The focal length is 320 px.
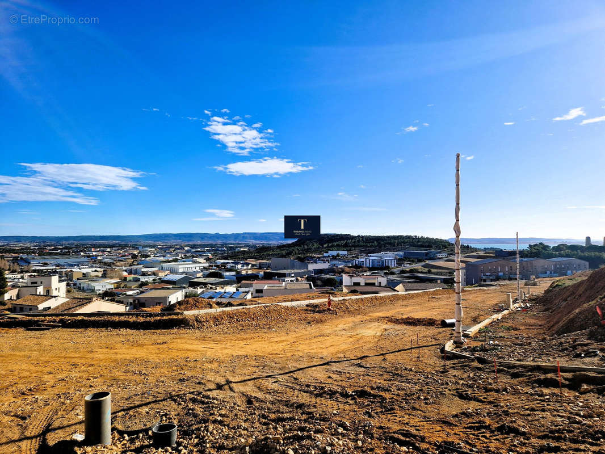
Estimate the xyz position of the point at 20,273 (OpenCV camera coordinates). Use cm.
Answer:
(-6266, 1026, 7069)

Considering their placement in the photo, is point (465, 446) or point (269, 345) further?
point (269, 345)

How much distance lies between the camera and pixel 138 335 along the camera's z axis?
13.9 metres

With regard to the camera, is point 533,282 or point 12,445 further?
point 533,282

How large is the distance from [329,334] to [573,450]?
10038 mm

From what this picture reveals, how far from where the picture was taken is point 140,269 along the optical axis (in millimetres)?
79000

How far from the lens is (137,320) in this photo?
51.4 ft

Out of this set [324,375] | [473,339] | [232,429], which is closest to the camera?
[232,429]

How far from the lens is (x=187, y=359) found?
10.5m

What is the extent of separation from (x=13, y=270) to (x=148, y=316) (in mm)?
85747

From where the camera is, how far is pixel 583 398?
6.11m

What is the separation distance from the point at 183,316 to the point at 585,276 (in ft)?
123

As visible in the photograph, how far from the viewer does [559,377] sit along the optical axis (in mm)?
6828

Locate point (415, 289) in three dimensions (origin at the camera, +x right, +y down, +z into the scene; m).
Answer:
(12.91, 7.08, 36.31)

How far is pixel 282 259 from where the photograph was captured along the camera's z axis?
68438 millimetres

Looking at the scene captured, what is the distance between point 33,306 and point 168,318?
65.3 feet

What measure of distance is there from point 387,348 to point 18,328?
56.0 feet

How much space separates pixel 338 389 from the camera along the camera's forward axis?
25.1 ft

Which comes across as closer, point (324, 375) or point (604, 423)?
point (604, 423)

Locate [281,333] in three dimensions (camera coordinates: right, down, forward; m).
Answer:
(-0.94, 4.83, 14.46)

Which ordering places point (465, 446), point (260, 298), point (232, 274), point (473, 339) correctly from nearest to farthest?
point (465, 446), point (473, 339), point (260, 298), point (232, 274)

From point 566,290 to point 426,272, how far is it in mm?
38571

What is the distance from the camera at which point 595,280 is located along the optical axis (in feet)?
57.0
